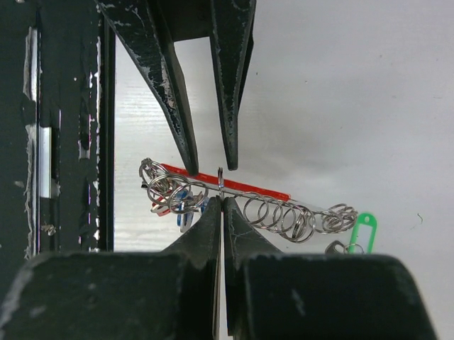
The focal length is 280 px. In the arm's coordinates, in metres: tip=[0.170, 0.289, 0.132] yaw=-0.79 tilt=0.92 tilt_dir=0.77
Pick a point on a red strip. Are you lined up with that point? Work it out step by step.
Red strip: at (274, 195)
Spot straight below the gripper: (221, 192)
Gap right in the picture ~ 0.052 m
Gap up in the picture ~ -0.003 m
Picture right, in the arm's axes = (cos(yaw), sin(yaw)) = (cos(-0.79), sin(-0.79)) = (0.704, -0.710)
Picture up, in the arm's axes = (-sin(yaw), cos(yaw)) = (0.710, 0.704)
Move = gap right * picture right + gap up * picture up = 0.052 * (0.704, -0.710) + (-0.003) * (0.710, 0.704) = (0.034, -0.039) m
New position = tip + move = (0.170, 0.289) + (0.034, -0.039) = (0.204, 0.250) m
Length of the move = sqrt(0.034**2 + (-0.039)**2) = 0.052 m
Lined up (within 0.02 m)? 0.052 >= 0.02, so no
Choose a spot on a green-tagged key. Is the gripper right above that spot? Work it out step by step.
Green-tagged key: at (364, 229)
Spot straight below the gripper: (221, 192)
Gap right in the picture ~ 0.142 m
Gap up in the picture ~ -0.036 m
Picture right, in the arm's axes = (cos(yaw), sin(yaw)) = (cos(-0.79), sin(-0.79)) = (0.704, -0.710)
Picture up, in the arm's axes = (-sin(yaw), cos(yaw)) = (0.710, 0.704)
Move = gap right * picture right + gap up * picture up = 0.142 * (0.704, -0.710) + (-0.036) * (0.710, 0.704) = (0.074, -0.126) m
New position = tip + move = (0.170, 0.289) + (0.074, -0.126) = (0.244, 0.163) m
Length of the move = sqrt(0.074**2 + (-0.126)**2) = 0.146 m
Lined up (within 0.02 m)? 0.146 >= 0.02, so no
